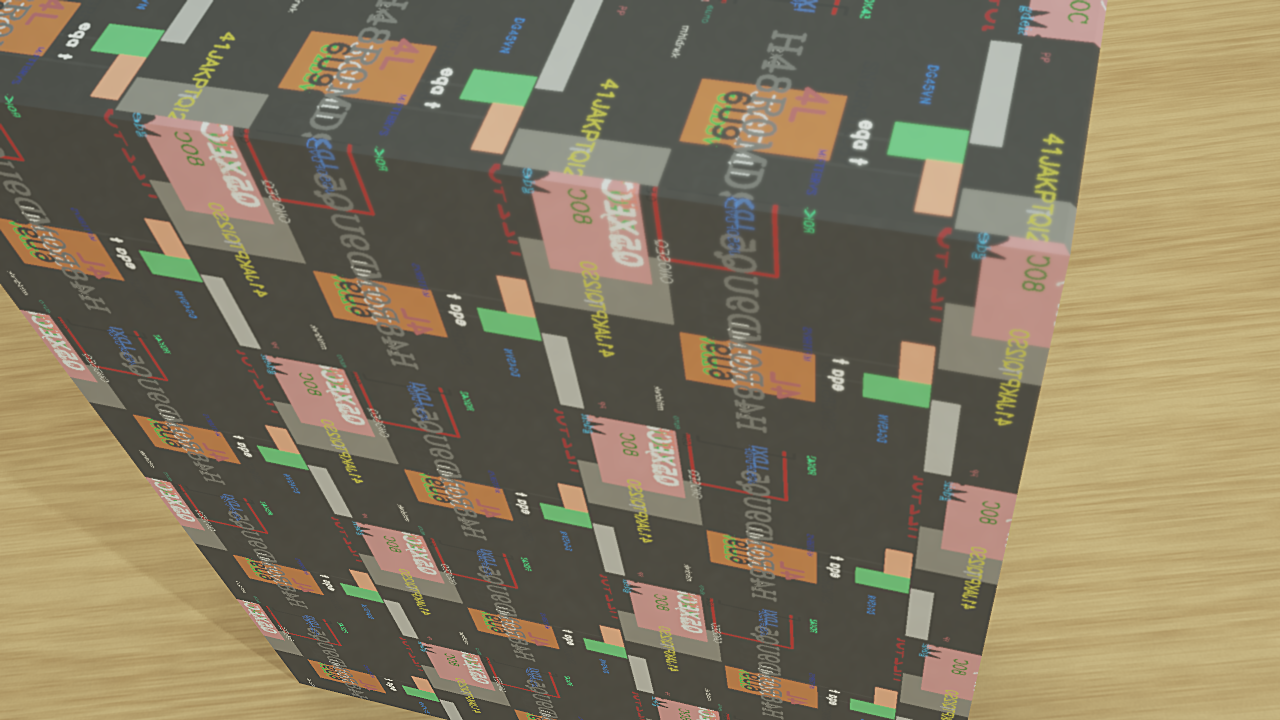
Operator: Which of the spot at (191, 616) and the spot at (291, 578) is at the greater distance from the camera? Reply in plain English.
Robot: That would be the spot at (191, 616).
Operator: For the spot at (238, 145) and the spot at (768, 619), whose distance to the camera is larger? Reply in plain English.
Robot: Looks like the spot at (768, 619).
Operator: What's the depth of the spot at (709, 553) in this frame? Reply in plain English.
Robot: Roughly 22.8 cm.
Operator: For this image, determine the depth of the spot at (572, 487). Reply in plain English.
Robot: Depth: 22.3 cm.
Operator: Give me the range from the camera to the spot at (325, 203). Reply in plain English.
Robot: Approximately 17.9 cm.
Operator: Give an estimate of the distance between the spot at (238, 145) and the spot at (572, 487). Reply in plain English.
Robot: Roughly 7.8 cm in a straight line.
